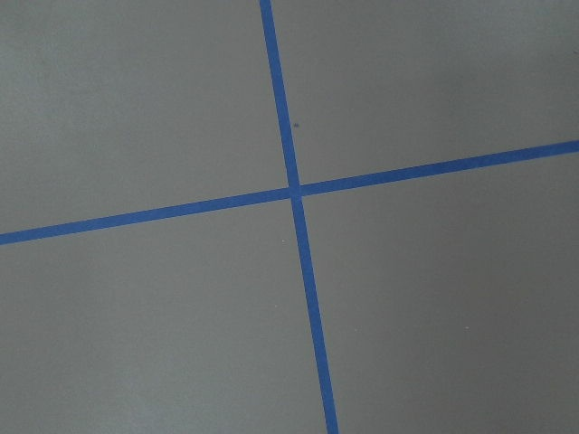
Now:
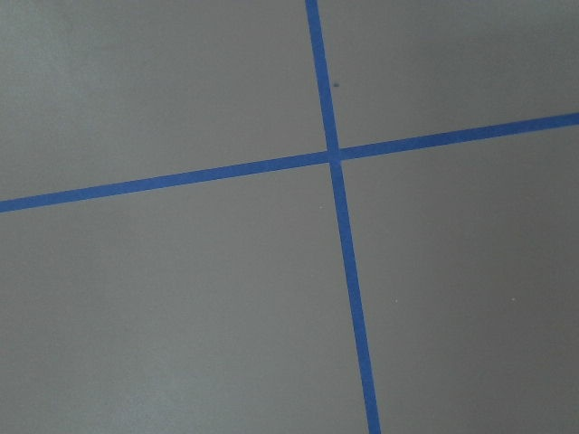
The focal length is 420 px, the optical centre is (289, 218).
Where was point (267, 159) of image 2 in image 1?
[232, 195]
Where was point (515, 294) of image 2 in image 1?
[469, 322]
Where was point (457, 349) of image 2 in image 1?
[415, 376]
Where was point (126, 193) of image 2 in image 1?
[99, 228]
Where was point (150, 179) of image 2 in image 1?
[122, 215]
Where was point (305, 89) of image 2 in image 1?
[267, 129]
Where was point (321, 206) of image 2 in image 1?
[283, 240]
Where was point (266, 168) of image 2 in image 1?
[231, 204]
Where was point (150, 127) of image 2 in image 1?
[122, 166]
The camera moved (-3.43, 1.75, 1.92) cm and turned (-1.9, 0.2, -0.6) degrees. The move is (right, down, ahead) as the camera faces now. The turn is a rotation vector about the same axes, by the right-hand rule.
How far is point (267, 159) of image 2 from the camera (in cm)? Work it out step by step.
Match in image 1: (232, 195)
Lens distortion: small
Without the rotation = (232, 195) rotated by (1.9, -0.2, 0.6) degrees = (231, 180)
Parallax in x = 231 − 267 = -36 px
Pixels from centre = 231 − 289 = -58 px
Depth = (focal length × move right − pixels from centre × move ahead) ÷ parallax = (420 × (-3.43) − (-58) × 1.92) ÷ (-36) = (-1440.6 − (-111.36)) ÷ (-36) = -1329.24 ÷ (-36) = 36.9 cm
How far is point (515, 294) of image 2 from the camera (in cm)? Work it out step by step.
Match in image 1: (469, 322)
Lens distortion: small
Without the rotation = (469, 322) rotated by (1.9, -0.2, 0.6) degrees = (465, 309)
Parallax in x = 465 − 515 = -50 px
Pixels from centre = 465 − 289 = 176 px
Depth = (focal length × move right − pixels from centre × move ahead) ÷ parallax = (420 × (-3.43) − 176 × 1.92) ÷ (-50) = (-1440.6 − 337.92) ÷ (-50) = -1778.52 ÷ (-50) = 35.6 cm
